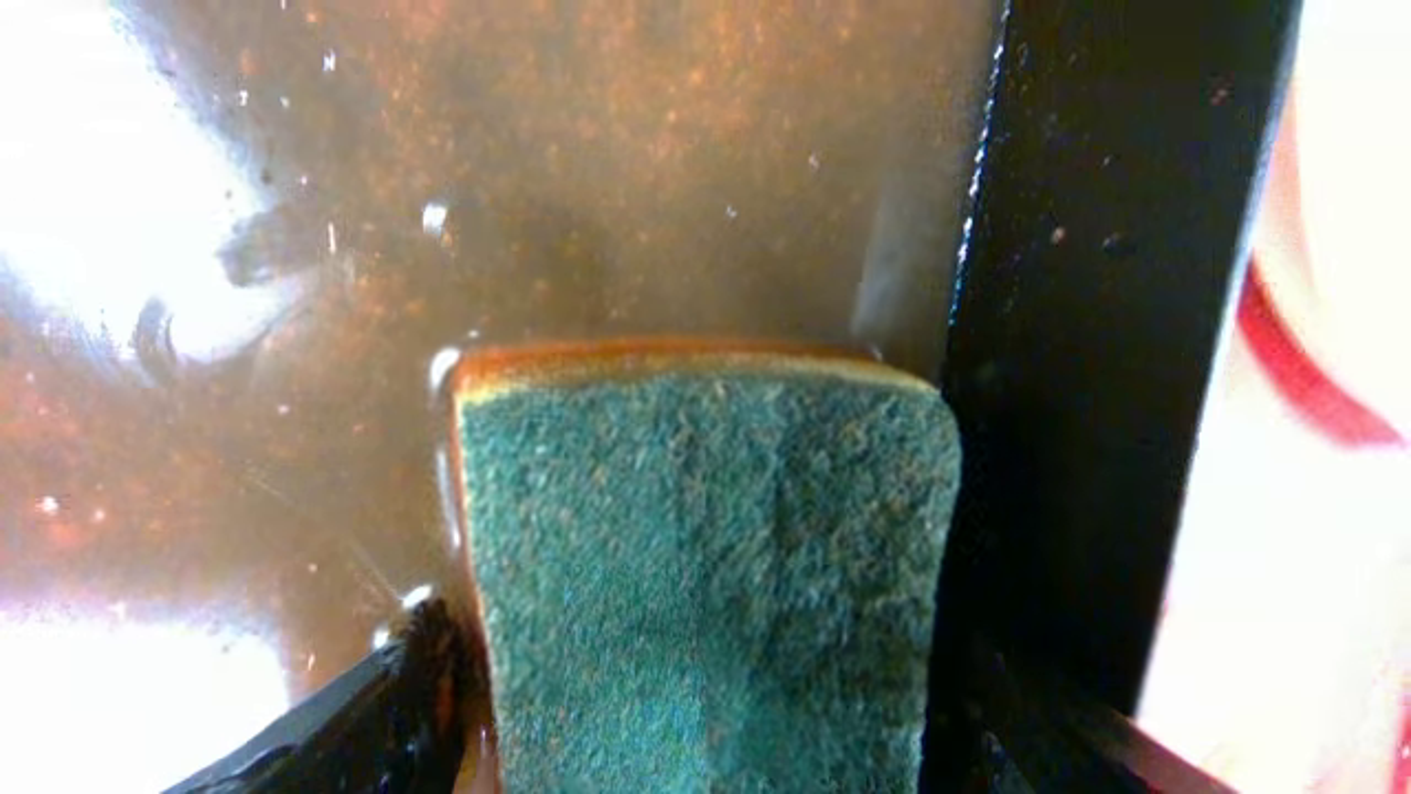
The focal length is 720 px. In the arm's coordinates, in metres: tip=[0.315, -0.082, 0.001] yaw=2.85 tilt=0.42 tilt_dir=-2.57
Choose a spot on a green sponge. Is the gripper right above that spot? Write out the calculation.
Green sponge: at (713, 484)
Going straight down, the gripper lands at: (700, 652)
Gap right in the image ~ -0.002 m
Gap up in the image ~ 0.027 m
Image right, in the arm's axes = (cos(yaw), sin(yaw)) = (cos(2.85), sin(2.85)) = (-0.958, 0.287)
Image up, in the arm's axes = (-sin(yaw), cos(yaw)) = (-0.287, -0.958)
Move = gap right * image right + gap up * image up = -0.002 * (-0.958, 0.287) + 0.027 * (-0.287, -0.958) = (-0.006, -0.026) m
Goal = tip + move = (0.315, -0.082) + (-0.006, -0.026) = (0.309, -0.108) m
Distance to move = sqrt((-0.006)**2 + (-0.026)**2) = 0.027 m
Lined up (within 0.02 m)? 0.027 >= 0.02, so no
